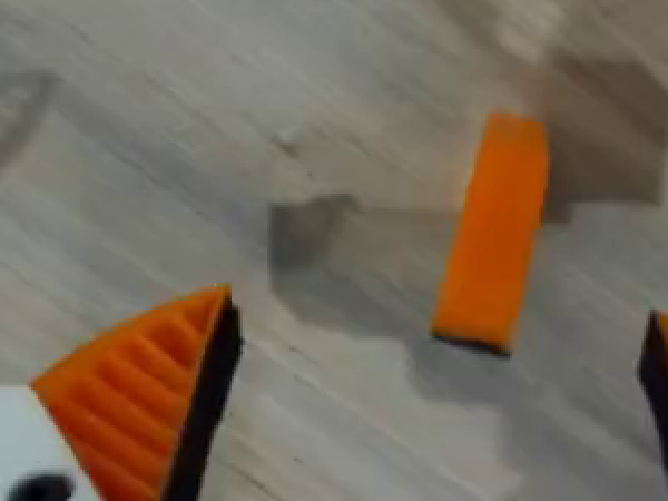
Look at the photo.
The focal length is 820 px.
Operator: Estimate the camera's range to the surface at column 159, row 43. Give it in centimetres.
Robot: 28.2 cm.
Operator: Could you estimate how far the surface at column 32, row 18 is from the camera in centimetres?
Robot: 29.0 cm.
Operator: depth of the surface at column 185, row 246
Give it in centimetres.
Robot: 30.2 cm.
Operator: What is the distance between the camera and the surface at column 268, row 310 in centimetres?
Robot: 30.3 cm.
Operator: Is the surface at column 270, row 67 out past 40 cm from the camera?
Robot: No.
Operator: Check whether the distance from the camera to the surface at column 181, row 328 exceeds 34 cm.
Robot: No.
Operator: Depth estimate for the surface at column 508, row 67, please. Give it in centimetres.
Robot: 25.9 cm.
